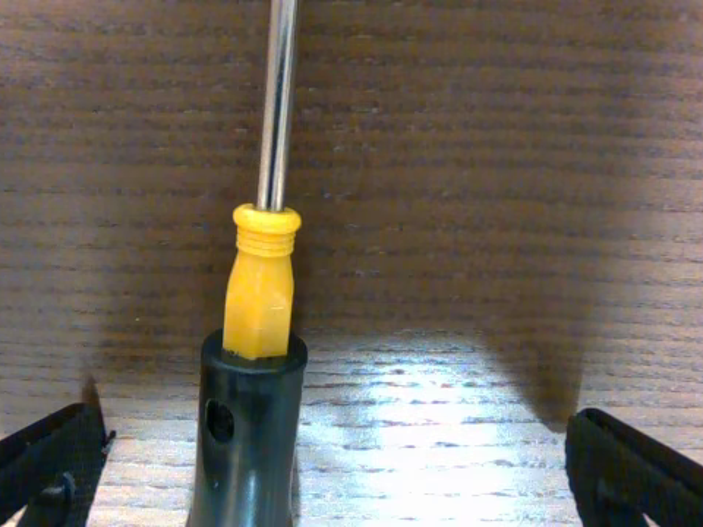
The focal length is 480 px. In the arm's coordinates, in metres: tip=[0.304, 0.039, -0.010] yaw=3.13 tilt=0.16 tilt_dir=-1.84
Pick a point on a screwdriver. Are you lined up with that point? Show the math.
Screwdriver: pixel (252, 352)
Going straight down, the gripper lands at: (331, 421)
Error right in the picture: about -0.013 m
Error up in the picture: about 0.025 m
Picture right, in the arm's axes = (cos(yaw), sin(yaw)) = (cos(3.13), sin(3.13)) = (-1.000, 0.012)
Picture up, in the arm's axes = (-sin(yaw), cos(yaw)) = (-0.012, -1.000)
Move = error right * picture right + error up * picture up = -0.013 * (-1.000, 0.012) + 0.025 * (-0.012, -1.000) = (0.013, -0.025) m
Goal = tip + move = (0.304, 0.039) + (0.013, -0.025) = (0.317, 0.014) m
Distance to move = sqrt(0.013^2 + (-0.025)^2) = 0.028 m
Lined up (within 0.02 m)? 0.028 >= 0.02, so no
